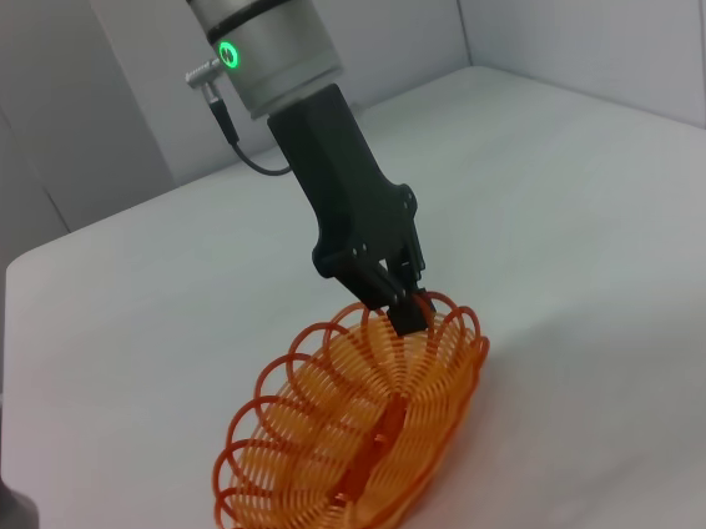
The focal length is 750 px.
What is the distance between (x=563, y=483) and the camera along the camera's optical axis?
385 millimetres

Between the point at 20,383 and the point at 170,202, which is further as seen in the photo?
the point at 170,202

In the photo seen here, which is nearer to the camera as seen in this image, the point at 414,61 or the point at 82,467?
the point at 82,467

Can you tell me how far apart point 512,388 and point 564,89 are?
487 millimetres

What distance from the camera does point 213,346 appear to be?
23.90 inches

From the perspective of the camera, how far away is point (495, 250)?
59.8cm

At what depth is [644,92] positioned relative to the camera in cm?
70.8

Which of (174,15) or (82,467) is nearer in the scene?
(82,467)

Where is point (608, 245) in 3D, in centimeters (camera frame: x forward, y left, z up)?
(55.6, -18.9, 1.4)

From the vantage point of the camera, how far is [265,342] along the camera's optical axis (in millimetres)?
588

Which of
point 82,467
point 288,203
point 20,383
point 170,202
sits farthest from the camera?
point 170,202

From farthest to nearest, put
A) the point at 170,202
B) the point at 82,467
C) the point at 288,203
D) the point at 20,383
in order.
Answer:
the point at 170,202 > the point at 288,203 > the point at 20,383 > the point at 82,467

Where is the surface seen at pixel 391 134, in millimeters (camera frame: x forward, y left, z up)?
(892, -45, 154)

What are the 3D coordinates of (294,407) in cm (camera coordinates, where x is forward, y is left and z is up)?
(44.2, 3.4, -8.4)

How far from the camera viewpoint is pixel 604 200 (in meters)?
0.612

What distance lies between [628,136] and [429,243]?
0.220 meters

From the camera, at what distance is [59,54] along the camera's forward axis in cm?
113.9

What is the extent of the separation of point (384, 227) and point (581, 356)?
0.155 m

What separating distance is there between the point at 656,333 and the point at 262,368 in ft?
0.896

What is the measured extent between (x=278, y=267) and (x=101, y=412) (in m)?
0.197

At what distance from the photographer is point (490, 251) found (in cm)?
59.8

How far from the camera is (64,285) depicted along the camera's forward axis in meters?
0.802

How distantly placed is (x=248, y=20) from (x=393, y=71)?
2.161 ft
